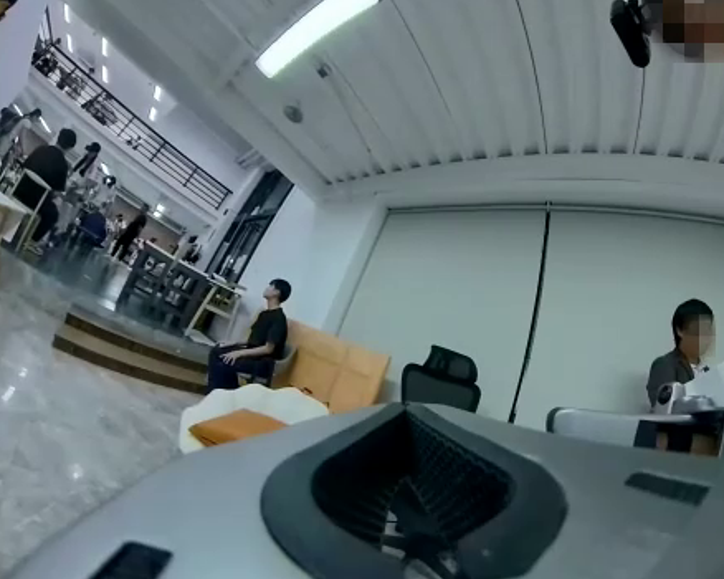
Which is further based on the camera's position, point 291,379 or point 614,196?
point 291,379

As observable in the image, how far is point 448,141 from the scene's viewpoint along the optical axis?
193.9cm

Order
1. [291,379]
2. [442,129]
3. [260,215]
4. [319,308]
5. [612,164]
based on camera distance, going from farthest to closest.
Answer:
[260,215] → [319,308] → [291,379] → [442,129] → [612,164]

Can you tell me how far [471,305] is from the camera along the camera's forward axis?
1.777 meters

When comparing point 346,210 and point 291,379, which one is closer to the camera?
point 291,379

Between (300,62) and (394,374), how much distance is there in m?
2.766

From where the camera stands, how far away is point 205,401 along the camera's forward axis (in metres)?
1.296

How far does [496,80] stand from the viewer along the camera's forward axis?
1.237m

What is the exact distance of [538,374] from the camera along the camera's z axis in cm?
129.2

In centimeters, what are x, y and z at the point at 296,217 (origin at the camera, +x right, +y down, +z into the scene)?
(-102.1, -109.9, 377.0)

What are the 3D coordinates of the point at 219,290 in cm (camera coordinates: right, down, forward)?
(-182.0, 1.7, 303.8)

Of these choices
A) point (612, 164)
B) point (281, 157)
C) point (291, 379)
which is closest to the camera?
point (612, 164)

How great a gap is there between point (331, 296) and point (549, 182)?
220.9 cm

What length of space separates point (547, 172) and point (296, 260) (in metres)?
2.893

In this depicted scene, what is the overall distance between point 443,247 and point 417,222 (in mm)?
495

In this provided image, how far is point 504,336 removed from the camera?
1528mm

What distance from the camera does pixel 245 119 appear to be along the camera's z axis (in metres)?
2.466

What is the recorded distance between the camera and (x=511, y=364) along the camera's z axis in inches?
56.08

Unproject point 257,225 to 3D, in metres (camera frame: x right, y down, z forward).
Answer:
(-2.209, -1.306, 5.043)

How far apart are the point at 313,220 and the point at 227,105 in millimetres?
1780

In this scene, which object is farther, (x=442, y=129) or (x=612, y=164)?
(x=442, y=129)

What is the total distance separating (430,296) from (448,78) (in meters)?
1.724

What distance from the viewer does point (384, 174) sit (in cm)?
273.7
